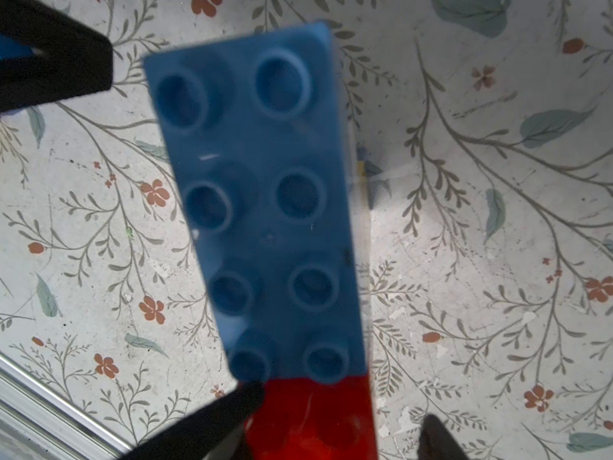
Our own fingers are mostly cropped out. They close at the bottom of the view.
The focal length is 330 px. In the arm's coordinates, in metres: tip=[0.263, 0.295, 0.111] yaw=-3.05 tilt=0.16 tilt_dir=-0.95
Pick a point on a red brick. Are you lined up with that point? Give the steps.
Red brick: at (317, 436)
Where the gripper would land: (342, 433)
Offset right in the picture ≈ -0.005 m
Offset up in the picture ≈ 0.012 m
Picture right, in the arm's axes = (cos(yaw), sin(yaw)) = (cos(-3.05), sin(-3.05)) = (-0.996, -0.091)
Picture up, in the arm's axes = (-sin(yaw), cos(yaw)) = (0.091, -0.996)
Move = offset right * picture right + offset up * picture up = -0.005 * (-0.996, -0.091) + 0.012 * (0.091, -0.996) = (0.006, -0.011) m
New position = tip + move = (0.263, 0.295) + (0.006, -0.011) = (0.269, 0.284) m
Distance to move = sqrt(0.006^2 + (-0.011)^2) = 0.013 m
Lined up (within 0.02 m)? 0.013 < 0.02, so yes
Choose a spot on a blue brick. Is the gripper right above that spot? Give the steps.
Blue brick: at (271, 198)
Where the gripper would land: (342, 433)
Offset right in the picture ≈ -0.012 m
Offset up in the picture ≈ 0.066 m
Picture right, in the arm's axes = (cos(yaw), sin(yaw)) = (cos(-3.05), sin(-3.05)) = (-0.996, -0.091)
Picture up, in the arm's axes = (-sin(yaw), cos(yaw)) = (0.091, -0.996)
Move = offset right * picture right + offset up * picture up = -0.012 * (-0.996, -0.091) + 0.066 * (0.091, -0.996) = (0.018, -0.065) m
New position = tip + move = (0.263, 0.295) + (0.018, -0.065) = (0.281, 0.230) m
Distance to move = sqrt(0.018^2 + (-0.065)^2) = 0.067 m
Lined up (within 0.02 m)? 0.067 >= 0.02, so no
